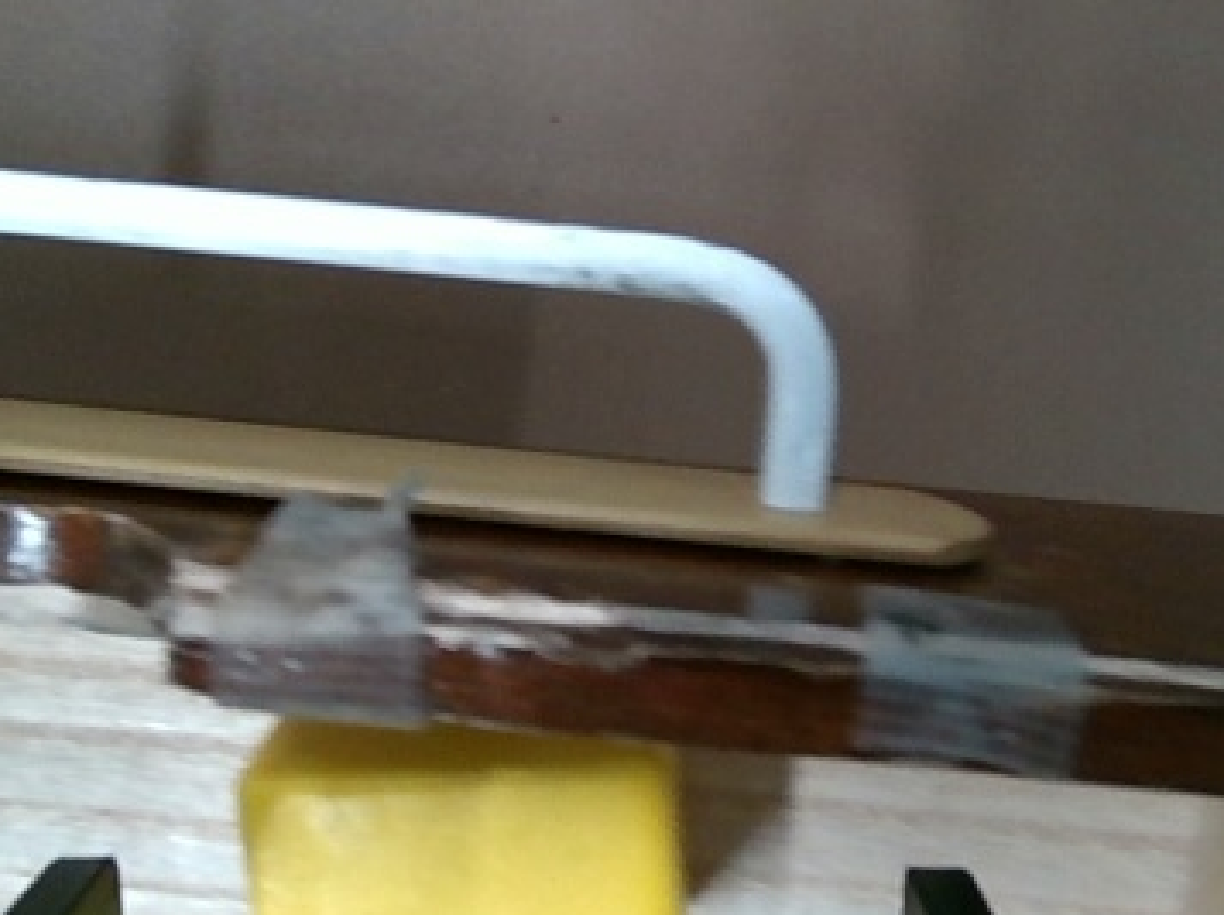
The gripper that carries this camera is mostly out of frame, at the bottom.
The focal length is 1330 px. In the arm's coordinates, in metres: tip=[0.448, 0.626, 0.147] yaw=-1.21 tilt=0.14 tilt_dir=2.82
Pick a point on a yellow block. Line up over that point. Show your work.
Yellow block: at (461, 889)
Going straight down, the gripper lands at: (524, 899)
Gap right in the picture ≈ -0.004 m
Gap up in the picture ≈ 0.013 m
Picture right, in the arm's axes = (cos(yaw), sin(yaw)) = (cos(-1.21), sin(-1.21)) = (0.353, -0.936)
Picture up, in the arm's axes = (-sin(yaw), cos(yaw)) = (0.936, 0.353)
Move = gap right × picture right + gap up × picture up = -0.004 × (0.353, -0.936) + 0.013 × (0.936, 0.353) = (0.011, 0.008) m
Goal = tip + move = (0.448, 0.626) + (0.011, 0.008) = (0.459, 0.634) m
Length of the move = √(0.011² + 0.008²) = 0.014 m
Lined up before moving (within 0.02 m)? 0.014 < 0.02, so yes
